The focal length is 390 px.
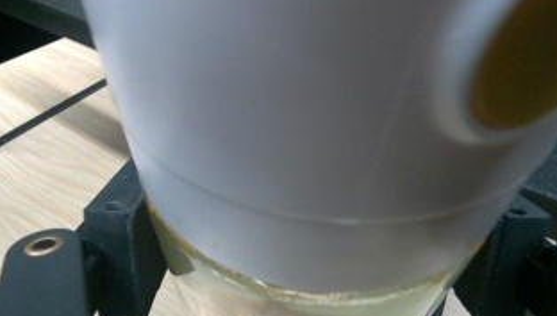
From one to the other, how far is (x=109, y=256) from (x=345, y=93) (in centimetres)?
5.7

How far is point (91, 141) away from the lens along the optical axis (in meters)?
0.428

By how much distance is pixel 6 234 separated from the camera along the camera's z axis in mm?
335

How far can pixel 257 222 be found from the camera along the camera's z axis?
5.6 cm

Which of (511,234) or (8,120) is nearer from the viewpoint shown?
(511,234)

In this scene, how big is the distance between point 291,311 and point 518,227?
46 millimetres

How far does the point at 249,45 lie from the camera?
38mm

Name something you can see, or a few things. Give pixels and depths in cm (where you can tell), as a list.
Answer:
- glass [286, 307]
- white lid [286, 63]: 3.9 cm

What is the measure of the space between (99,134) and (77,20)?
0.280 meters

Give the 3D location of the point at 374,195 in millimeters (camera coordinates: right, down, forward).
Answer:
(12, 5, 51)

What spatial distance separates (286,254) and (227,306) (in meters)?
0.023

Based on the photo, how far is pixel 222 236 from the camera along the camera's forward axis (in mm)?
61

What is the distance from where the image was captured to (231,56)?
3.9cm

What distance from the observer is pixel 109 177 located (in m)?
0.394

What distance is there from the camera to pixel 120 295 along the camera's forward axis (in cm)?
7.5

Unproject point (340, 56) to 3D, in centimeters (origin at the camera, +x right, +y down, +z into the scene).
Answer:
(0.6, -1.0, 3.8)

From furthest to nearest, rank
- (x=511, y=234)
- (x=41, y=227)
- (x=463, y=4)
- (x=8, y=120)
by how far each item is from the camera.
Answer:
(x=8, y=120) > (x=41, y=227) > (x=511, y=234) > (x=463, y=4)

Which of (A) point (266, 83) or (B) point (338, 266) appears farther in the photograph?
(B) point (338, 266)
